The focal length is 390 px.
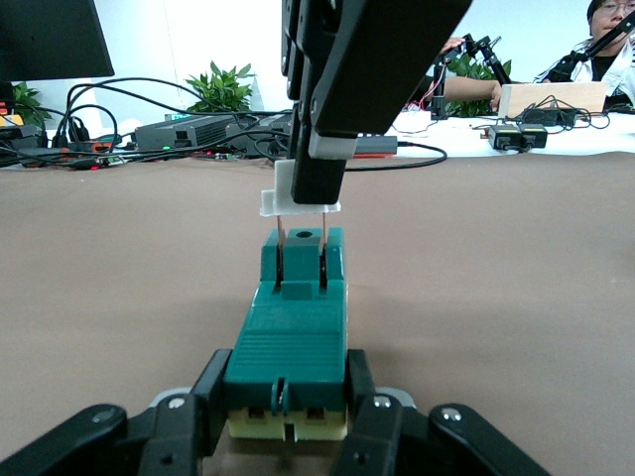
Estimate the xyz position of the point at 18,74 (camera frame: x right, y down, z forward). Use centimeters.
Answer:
(-60.0, -33.3, 75.9)

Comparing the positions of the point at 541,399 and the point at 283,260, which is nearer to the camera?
the point at 541,399

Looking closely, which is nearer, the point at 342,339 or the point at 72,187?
the point at 342,339

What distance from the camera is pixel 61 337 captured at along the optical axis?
0.208 m

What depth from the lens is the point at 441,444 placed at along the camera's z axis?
0.337 feet

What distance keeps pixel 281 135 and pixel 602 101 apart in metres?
0.948

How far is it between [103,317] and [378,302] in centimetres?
16.2

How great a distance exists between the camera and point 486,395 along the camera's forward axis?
0.159 metres

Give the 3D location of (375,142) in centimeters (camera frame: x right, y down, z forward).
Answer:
(9.2, -16.8, 64.4)

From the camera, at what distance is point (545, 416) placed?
0.148 metres

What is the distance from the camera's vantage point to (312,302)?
171 millimetres

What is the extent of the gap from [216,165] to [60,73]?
427mm

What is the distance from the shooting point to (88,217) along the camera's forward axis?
0.399 m

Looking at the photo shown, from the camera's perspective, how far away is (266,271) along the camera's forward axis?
191 mm

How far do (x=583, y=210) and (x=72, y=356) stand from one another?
41.6 centimetres

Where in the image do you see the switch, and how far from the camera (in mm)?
[293,332], 153 mm

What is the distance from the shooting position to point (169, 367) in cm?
18.3
